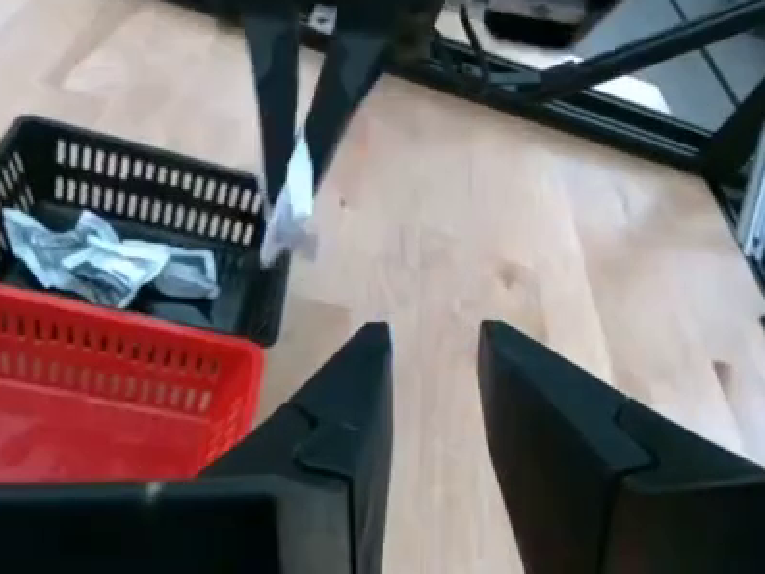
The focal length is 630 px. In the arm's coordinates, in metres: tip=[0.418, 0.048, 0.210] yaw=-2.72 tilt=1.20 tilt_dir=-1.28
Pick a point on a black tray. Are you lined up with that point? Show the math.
Black tray: pixel (137, 172)
Where the gripper would land if it went straight down: below the image
Offset right in the image ≈ -0.097 m
Offset up in the image ≈ 0.212 m
Image right, in the arm's axes = (cos(yaw), sin(yaw)) = (cos(-2.72), sin(-2.72)) = (-0.912, -0.409)
Image up, in the arm's axes = (-sin(yaw), cos(yaw)) = (0.409, -0.912)
Move = offset right × image right + offset up × image up = -0.097 × (-0.912, -0.409) + 0.212 × (0.409, -0.912) = (0.175, -0.154) m
New position = tip + move = (0.418, 0.048) + (0.175, -0.154) = (0.593, -0.106) m
Length of the move = √(0.175² + (-0.154)²) = 0.233 m
Lined up (within 0.02 m)? 0.233 ≥ 0.02, so no
